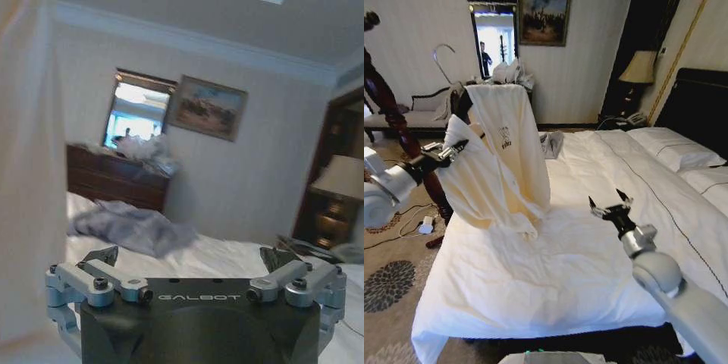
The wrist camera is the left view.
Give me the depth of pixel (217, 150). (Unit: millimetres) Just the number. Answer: 3610
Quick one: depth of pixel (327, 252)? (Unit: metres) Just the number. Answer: 2.123
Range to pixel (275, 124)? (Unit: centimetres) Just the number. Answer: 358.2
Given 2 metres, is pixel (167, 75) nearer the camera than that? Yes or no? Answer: No
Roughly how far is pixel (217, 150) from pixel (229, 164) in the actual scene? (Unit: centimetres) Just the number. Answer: 22.8
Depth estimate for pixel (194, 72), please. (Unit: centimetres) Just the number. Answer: 356.3
